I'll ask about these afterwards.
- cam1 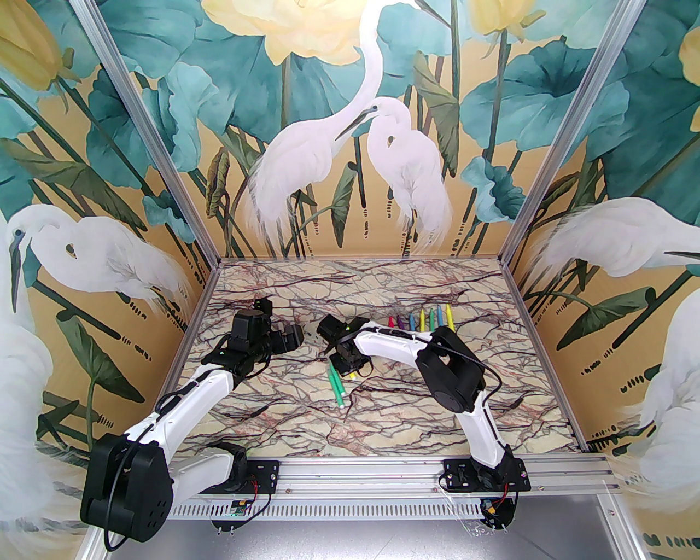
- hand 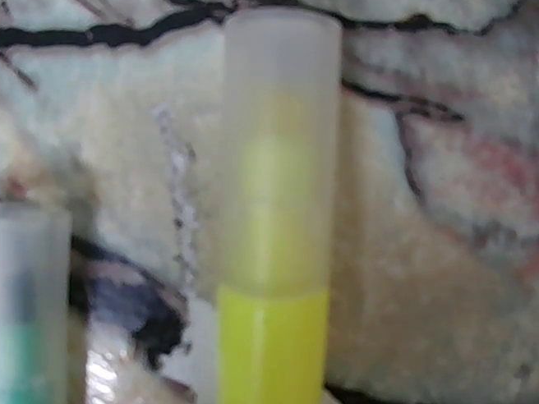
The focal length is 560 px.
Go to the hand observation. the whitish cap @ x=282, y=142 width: 0.015 m
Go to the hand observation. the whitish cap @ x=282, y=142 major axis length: 0.038 m
